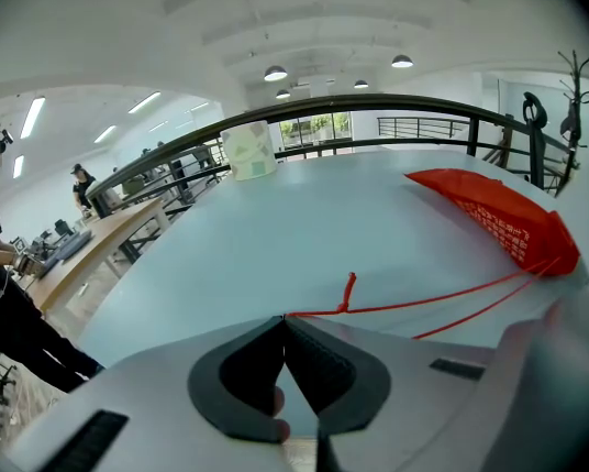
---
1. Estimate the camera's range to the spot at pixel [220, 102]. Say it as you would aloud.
Three thousand four hundred ninety-five millimetres.
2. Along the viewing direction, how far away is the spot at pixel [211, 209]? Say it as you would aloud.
Three hundred seventy-five millimetres.
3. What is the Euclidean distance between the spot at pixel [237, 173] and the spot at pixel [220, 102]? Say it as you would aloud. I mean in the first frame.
Four thousand eight hundred twenty-nine millimetres.
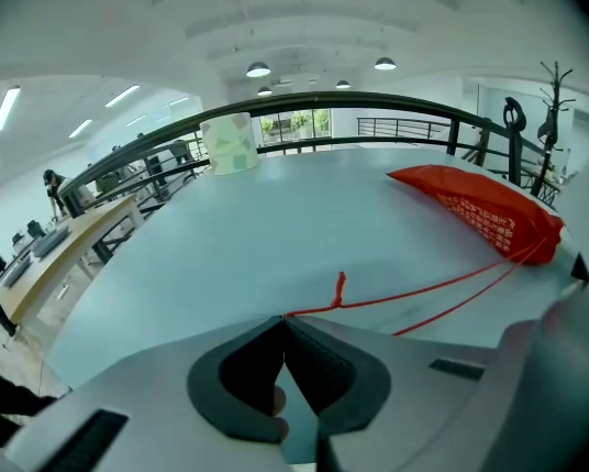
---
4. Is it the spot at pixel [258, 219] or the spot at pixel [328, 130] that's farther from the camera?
The spot at pixel [328, 130].
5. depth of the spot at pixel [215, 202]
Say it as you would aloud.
Three hundred fourteen millimetres.
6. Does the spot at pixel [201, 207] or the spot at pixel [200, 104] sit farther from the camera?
The spot at pixel [200, 104].
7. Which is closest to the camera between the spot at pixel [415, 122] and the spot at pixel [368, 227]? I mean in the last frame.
The spot at pixel [368, 227].
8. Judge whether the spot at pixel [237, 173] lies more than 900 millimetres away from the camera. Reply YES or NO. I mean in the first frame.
NO.
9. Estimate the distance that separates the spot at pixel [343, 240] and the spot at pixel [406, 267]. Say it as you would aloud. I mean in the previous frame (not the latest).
Eighty millimetres.
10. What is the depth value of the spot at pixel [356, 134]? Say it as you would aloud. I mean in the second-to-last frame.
Five thousand two hundred thirty-two millimetres.
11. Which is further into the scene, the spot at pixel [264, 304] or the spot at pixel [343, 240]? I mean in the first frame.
The spot at pixel [343, 240].
